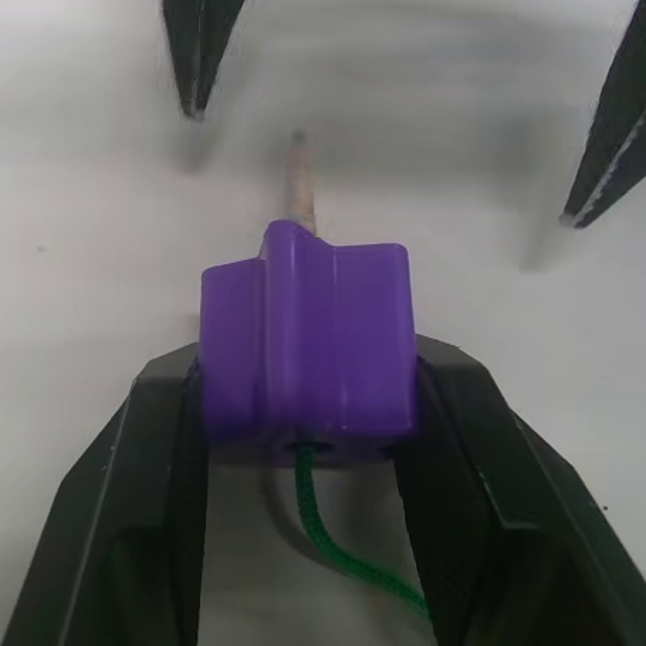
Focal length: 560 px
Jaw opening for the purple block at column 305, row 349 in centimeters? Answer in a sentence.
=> The purple block at column 305, row 349 measures 3.1 centimetres across.
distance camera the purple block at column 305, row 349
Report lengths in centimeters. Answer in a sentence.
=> Looking through the camera, the purple block at column 305, row 349 is about 7.4 centimetres away.
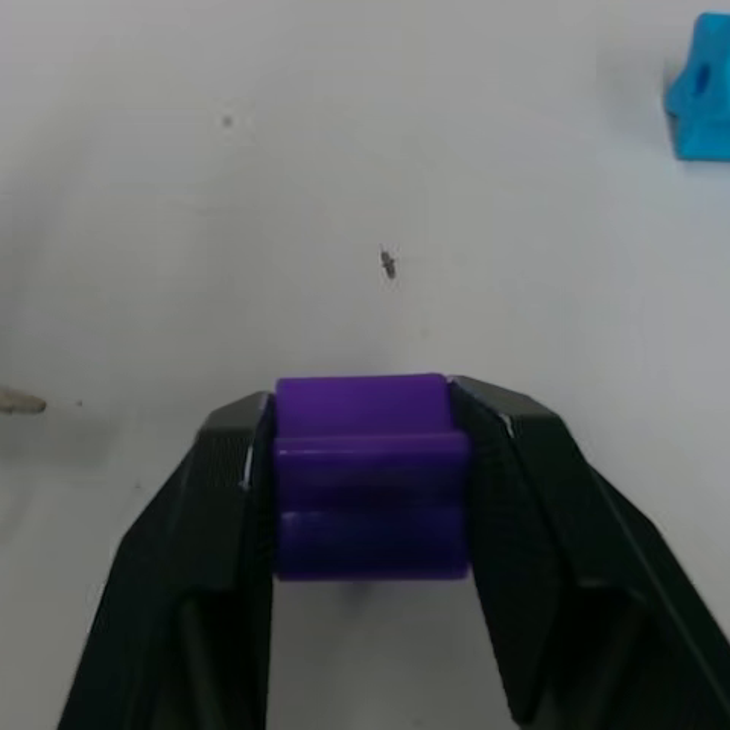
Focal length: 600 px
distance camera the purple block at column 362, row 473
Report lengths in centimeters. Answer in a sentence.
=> Looking through the camera, the purple block at column 362, row 473 is about 8.1 centimetres away.
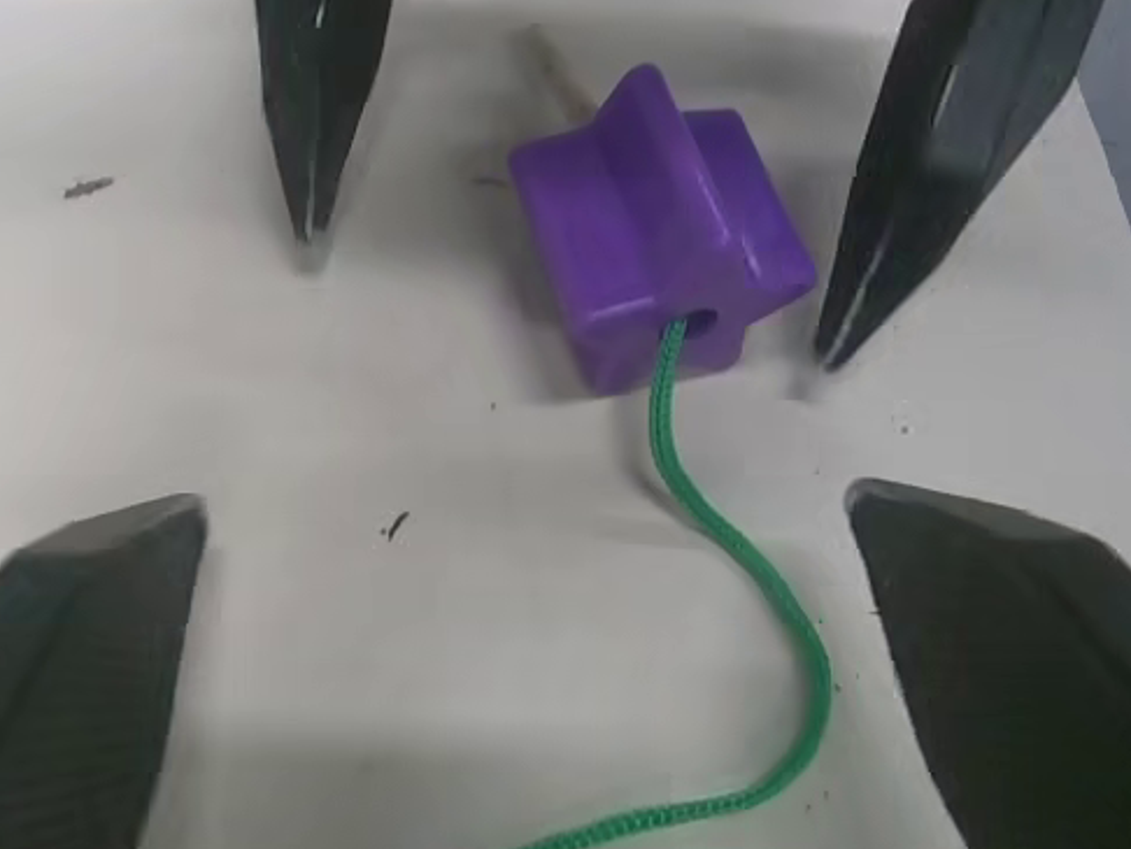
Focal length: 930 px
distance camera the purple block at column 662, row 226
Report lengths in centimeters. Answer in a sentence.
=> Looking through the camera, the purple block at column 662, row 226 is about 11.3 centimetres away.
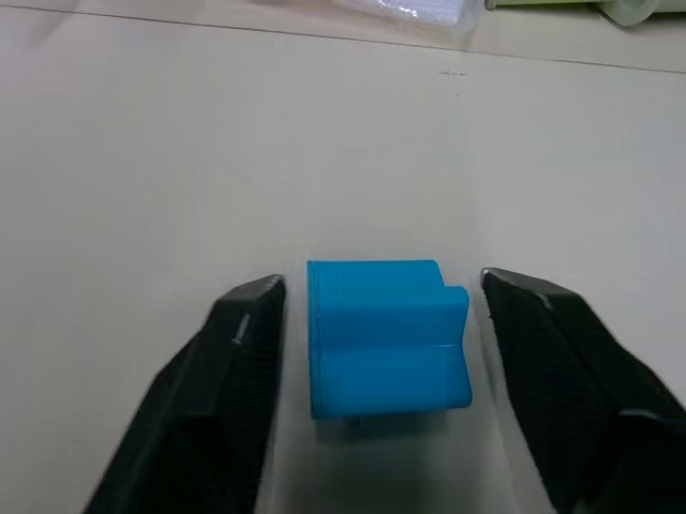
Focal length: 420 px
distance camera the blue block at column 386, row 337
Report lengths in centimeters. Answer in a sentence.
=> Looking through the camera, the blue block at column 386, row 337 is about 8.3 centimetres away.
